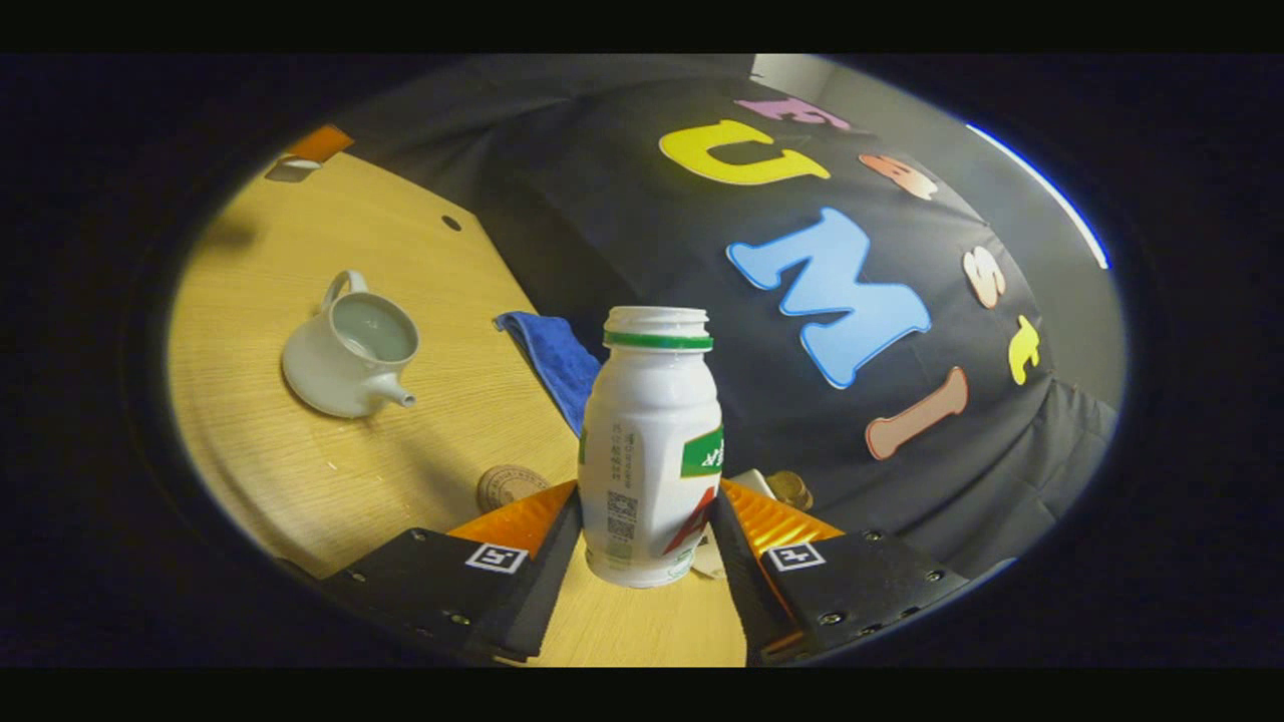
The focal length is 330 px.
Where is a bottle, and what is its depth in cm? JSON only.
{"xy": [653, 412], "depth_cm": 10.1}
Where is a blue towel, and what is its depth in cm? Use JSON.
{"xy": [564, 364], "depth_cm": 41.9}
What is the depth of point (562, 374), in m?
0.408
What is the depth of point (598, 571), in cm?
13.2
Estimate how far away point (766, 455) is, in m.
0.503
